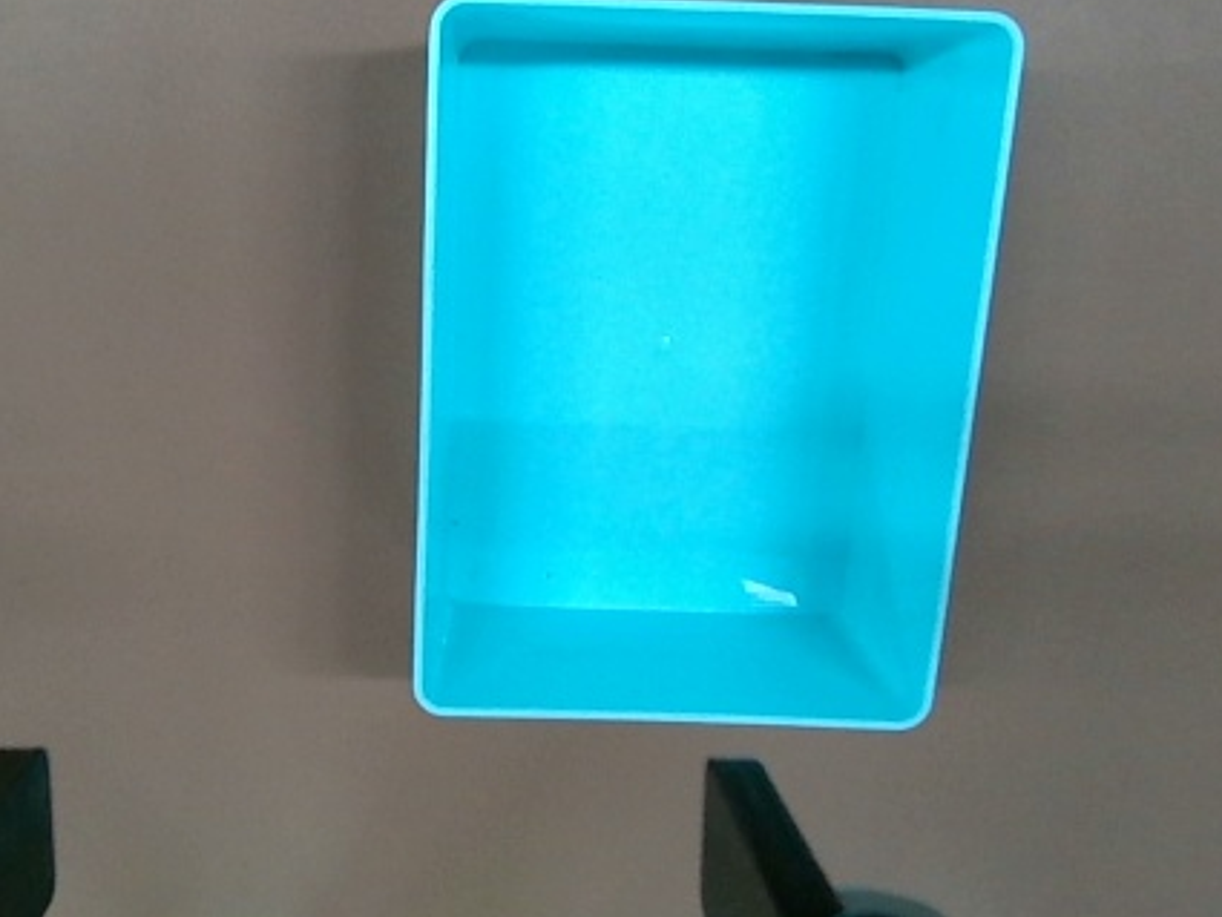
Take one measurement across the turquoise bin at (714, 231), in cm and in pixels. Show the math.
Actual size: about 26.9 cm
Edge pixels: (422, 353), (980, 370)
Size in the image = sqrt((980 - 422)^2 + (370 - 353)^2) = 558 px
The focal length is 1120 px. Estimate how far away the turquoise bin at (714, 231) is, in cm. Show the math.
Depth = focal length * actual size / size in the image = 1120 * 26.9 / 558 = 54.0 cm
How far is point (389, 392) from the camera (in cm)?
59.6
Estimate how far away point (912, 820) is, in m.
0.645
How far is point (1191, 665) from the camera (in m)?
0.623
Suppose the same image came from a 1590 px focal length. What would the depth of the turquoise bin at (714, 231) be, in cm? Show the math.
Depth = focal length * actual size / size in the image = 1590 * 26.9 / 558 = 76.7 cm
